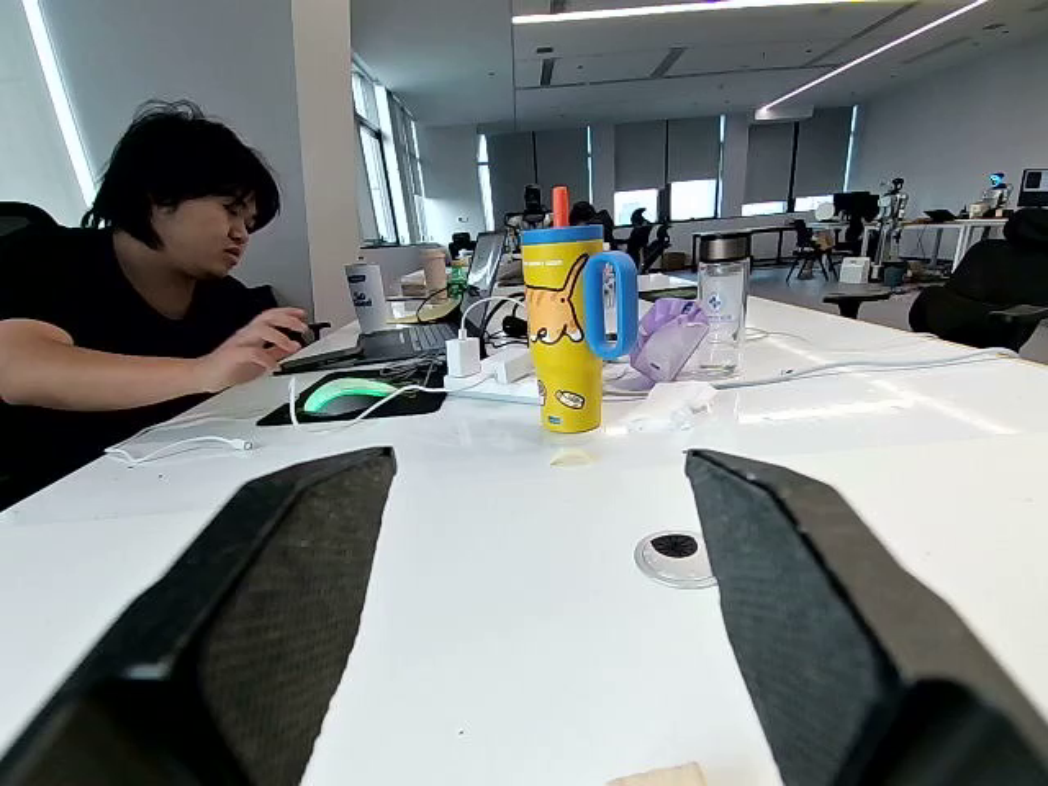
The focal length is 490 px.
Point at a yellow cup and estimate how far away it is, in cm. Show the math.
Pixel: (554, 254)
Opposite edges: (575, 228), (592, 427)
Span in pixels = sqrt((592 - 575)**2 + (427 - 228)**2) = 200 px
Actual span ~ 20.4 cm
Distance = focal length * actual span / span in pixels = 490 * 20.4 / 200 = 50.0 cm
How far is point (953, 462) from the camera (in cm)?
40.7
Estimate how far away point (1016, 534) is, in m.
0.312
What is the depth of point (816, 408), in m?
0.547
